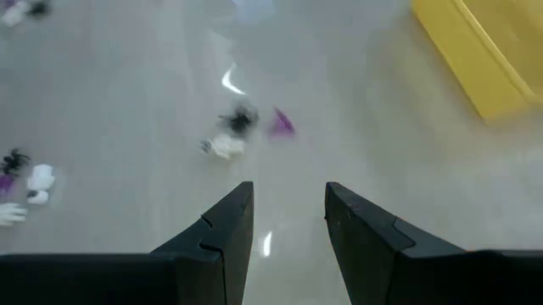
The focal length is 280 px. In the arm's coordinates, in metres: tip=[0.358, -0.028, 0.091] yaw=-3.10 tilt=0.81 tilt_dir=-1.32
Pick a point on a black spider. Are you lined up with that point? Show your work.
Black spider: pixel (15, 160)
Where the gripper would land, going straight down: (314, 231)
Offset right in the picture ≈ -0.277 m
Offset up in the picture ≈ 0.072 m
Picture right, in the arm's axes = (cos(yaw), sin(yaw)) = (cos(-3.10), sin(-3.10)) = (-0.999, -0.042)
Picture up, in the arm's axes = (-sin(yaw), cos(yaw)) = (0.042, -0.999)
Move = offset right × picture right + offset up × picture up = -0.277 × (-0.999, -0.042) + 0.072 × (0.042, -0.999) = (0.280, -0.060) m
Target = tip + move = (0.358, -0.028) + (0.280, -0.060) = (0.638, -0.088) m
Distance to move = √(0.280² + (-0.060)²) = 0.286 m
Lined up (within 0.02 m)? 0.286 ≥ 0.02, so no
